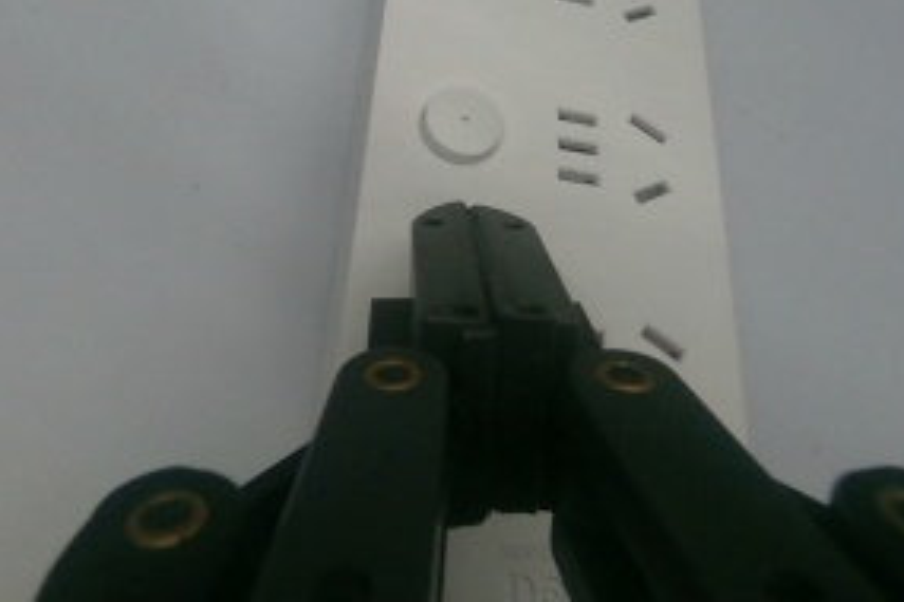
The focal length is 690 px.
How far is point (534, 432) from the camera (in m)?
0.07
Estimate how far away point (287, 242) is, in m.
0.15
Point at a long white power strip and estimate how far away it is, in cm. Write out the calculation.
Position in the image: (543, 80)
Opposite edges: (371, 90), (710, 138)
Apparent size = sqrt((710 - 371)^2 + (138 - 90)^2) = 342 px
True size ≈ 6.2 cm
Depth = focal length * true size / apparent size = 690 * 6.2 / 342 = 12.5 cm
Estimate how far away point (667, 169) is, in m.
0.12
